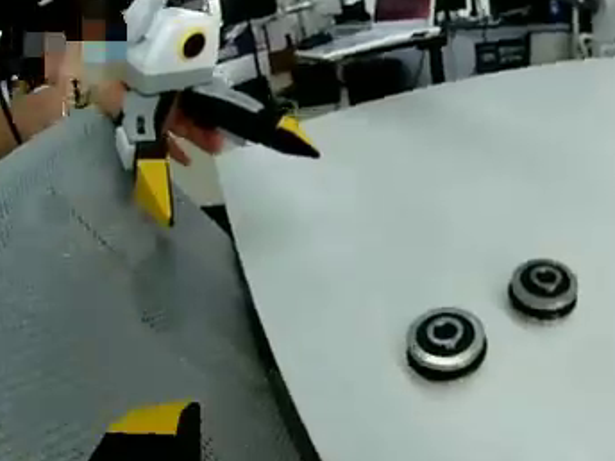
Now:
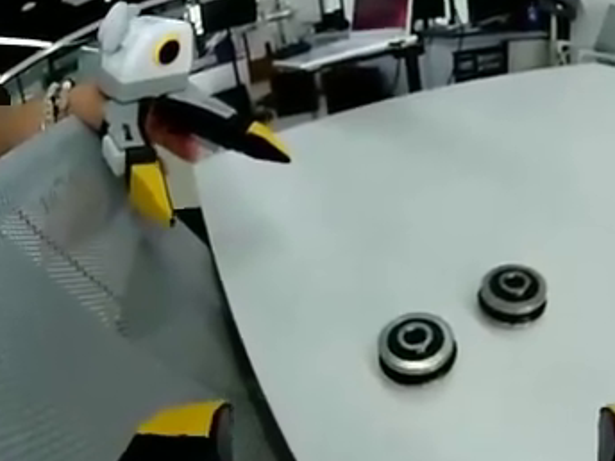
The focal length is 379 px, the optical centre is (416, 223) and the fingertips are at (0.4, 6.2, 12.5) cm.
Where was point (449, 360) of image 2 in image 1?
[479, 356]
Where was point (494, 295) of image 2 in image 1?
[525, 290]
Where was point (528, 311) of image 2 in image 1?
[558, 307]
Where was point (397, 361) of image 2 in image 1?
[426, 357]
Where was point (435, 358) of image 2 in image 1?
[465, 354]
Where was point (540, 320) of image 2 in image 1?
[571, 316]
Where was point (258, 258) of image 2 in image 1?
[284, 251]
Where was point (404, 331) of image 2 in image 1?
[434, 326]
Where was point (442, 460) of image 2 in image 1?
[470, 460]
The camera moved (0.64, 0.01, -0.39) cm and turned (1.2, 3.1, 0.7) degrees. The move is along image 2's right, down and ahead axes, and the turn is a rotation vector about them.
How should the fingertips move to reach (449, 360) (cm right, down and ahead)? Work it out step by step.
In image 1: (479, 356)
Lens distortion: too large to triangulate
Depth ≈ 19.6 cm
Right of the camera ≈ 1.8 cm
Down from the camera ≈ 7.4 cm
From the fingertips = (right, down, depth) - fingertips = (1.8, 7.4, 19.6) - (0.4, 6.2, 12.5) = (1.4, 1.2, 7.1) cm
Between the fingers? no
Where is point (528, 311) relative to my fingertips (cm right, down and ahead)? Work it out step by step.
In image 1: (558, 307)
Lens distortion: small
Corrected for the turn = (558, 307) rotated by (-1.2, -3.1, -0.7) degrees = (537, 312)
Shift in x = 537 - 528 = 9 px, too small to triangulate
Depth ≈ 21.6 cm
Right of the camera ≈ 6.7 cm
Down from the camera ≈ 5.3 cm
From the fingertips = (right, down, depth) - fingertips = (6.7, 5.3, 21.6) - (0.4, 6.2, 12.5) = (6.3, -0.9, 9.1) cm
Between the fingers? no
